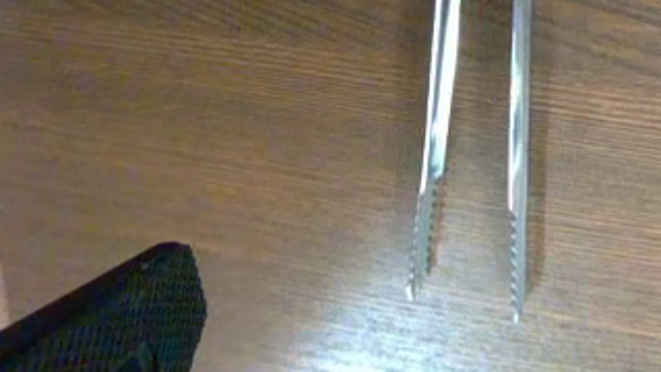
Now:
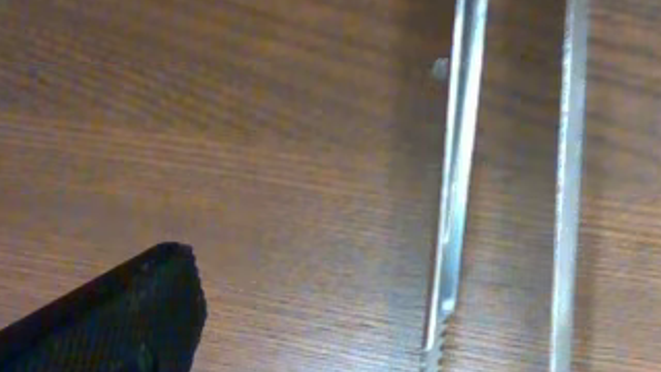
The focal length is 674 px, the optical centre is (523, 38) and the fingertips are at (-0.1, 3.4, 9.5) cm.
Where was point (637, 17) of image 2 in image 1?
out of view
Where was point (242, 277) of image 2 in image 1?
[287, 151]
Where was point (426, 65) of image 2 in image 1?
out of view
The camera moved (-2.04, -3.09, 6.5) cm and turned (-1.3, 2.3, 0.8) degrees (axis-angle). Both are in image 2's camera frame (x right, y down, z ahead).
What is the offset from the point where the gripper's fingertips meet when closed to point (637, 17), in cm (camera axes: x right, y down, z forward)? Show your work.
Same point in image 1: out of view, so can't triangulate
Depth ≈ 15.6 cm
Right of the camera = (x - centre x) * depth / focal length = (637 - 523) * 15.6 / 674 = 2.6 cm
Down from the camera = (y - centre y) * depth / focal length = (17 - 38) * 15.6 / 674 = -0.5 cm
Offset = (right, down, depth) - fingertips = (2.6, -0.5, 15.6) - (-0.1, 3.4, 9.5) = (2.7, -3.9, 6.1) cm
Is that point where the fingertips would close? no
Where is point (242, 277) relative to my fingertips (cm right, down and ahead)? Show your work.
Same point in image 1: (287, 151)
Lens distortion: small
With the camera's turn undone = (287, 151) rotated by (1.3, -2.3, -0.8) degrees = (259, 140)
Shift in y = 140 - 277 = -137 px
Pixels from centre = 140 - 38 = 102 px
Depth = (focal length * move down - pixels from centre * move ahead) / shift = (674 * (-3.09) - 102 * 6.5) / (-137) = (-2082.66 - 663) / (-137) = -2745.66 / (-137) = 20.0 cm
Right of the camera = (x - centre x) * depth / focal length = (242 - 523) * 20.0 / 674 = -8.3 cm
Down from the camera = (y - centre y) * depth / focal length = (277 - 38) * 20.0 / 674 = 7.1 cm
Offset = (right, down, depth) - fingertips = (-8.3, 7.1, 20.0) - (-0.1, 3.4, 9.5) = (-8.2, 3.7, 10.5) cm
Is that point where the fingertips would close? no
